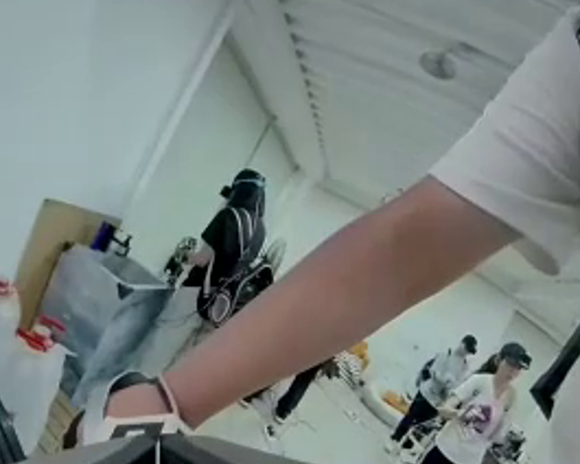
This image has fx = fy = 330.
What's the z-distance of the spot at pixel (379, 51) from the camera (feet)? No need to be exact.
About 7 ft

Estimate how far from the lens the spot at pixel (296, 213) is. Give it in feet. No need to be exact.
About 17 ft

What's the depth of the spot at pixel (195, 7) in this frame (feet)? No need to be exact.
About 5 ft

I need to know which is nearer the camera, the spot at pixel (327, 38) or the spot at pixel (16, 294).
The spot at pixel (16, 294)

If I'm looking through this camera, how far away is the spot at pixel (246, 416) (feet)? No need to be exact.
About 7 ft

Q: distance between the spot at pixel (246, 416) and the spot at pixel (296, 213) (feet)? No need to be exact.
About 11 ft

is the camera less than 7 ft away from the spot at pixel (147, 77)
Yep

